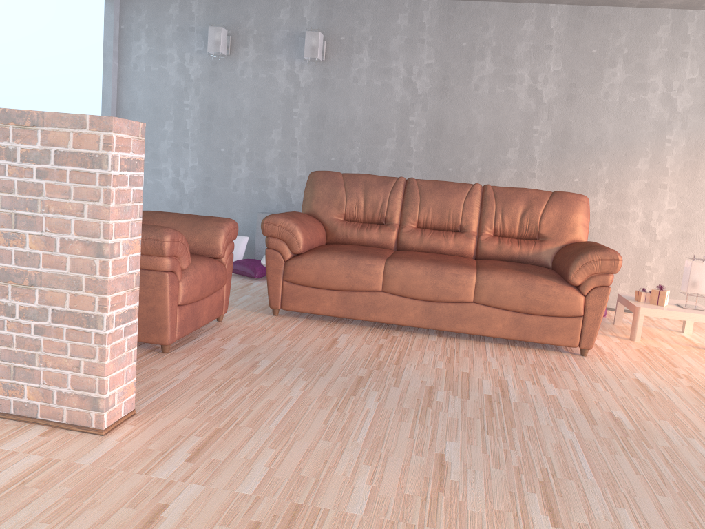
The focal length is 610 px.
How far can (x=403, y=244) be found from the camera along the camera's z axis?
4.31m

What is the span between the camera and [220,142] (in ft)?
18.6

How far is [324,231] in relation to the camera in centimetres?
445

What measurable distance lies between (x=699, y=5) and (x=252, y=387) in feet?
14.8

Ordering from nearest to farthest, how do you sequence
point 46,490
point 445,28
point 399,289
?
1. point 46,490
2. point 399,289
3. point 445,28

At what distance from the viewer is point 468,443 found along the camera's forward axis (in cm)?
226

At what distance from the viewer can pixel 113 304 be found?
204 centimetres

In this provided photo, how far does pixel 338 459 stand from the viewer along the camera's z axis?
2.04 m

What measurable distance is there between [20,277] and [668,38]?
4972mm

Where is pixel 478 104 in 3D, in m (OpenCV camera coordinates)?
(1.07, -1.36, 5.21)

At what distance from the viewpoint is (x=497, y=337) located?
12.1 feet

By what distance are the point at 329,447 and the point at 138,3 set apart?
501 centimetres

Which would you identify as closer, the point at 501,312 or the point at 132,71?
the point at 501,312

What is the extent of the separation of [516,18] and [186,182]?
3.27 m

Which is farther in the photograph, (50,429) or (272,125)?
(272,125)

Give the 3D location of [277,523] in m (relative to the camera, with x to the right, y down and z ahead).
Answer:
(-0.20, 0.70, 1.64)

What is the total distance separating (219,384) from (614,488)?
1582 mm

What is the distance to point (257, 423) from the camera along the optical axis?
227cm

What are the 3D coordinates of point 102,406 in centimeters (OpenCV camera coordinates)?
(-84, 48, 205)

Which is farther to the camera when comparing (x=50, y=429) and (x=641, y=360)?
(x=641, y=360)

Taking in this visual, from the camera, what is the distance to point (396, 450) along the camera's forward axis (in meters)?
2.15

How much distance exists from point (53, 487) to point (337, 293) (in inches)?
90.1

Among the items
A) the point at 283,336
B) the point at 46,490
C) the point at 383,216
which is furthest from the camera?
the point at 383,216
